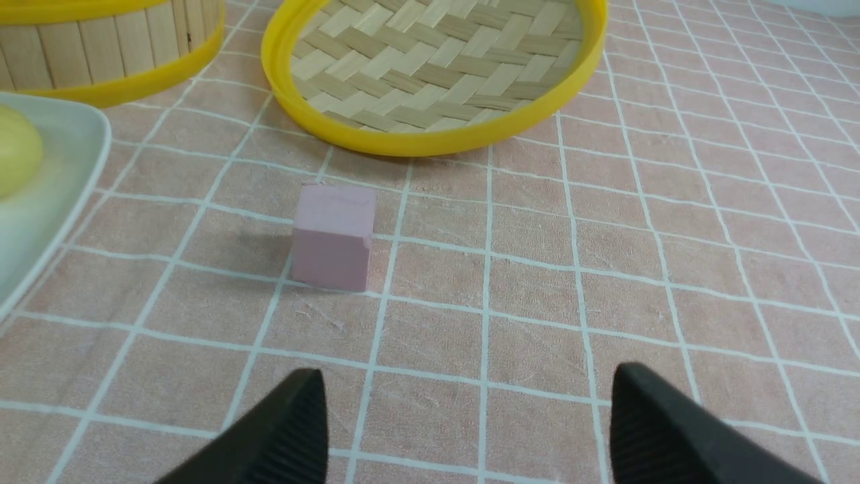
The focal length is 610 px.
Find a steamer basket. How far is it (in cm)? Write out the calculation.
Pixel: (410, 78)
Opposite edges: (269, 77), (588, 77)
Size in the image = 588 − 269 = 319 px
True size ≈ 20.0 cm
Depth = focal length × true size ÷ size in the image = 610 × 20.0 ÷ 319 = 38.2 cm
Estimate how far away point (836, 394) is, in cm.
28.6
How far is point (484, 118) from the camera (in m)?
0.358
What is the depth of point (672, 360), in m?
0.286
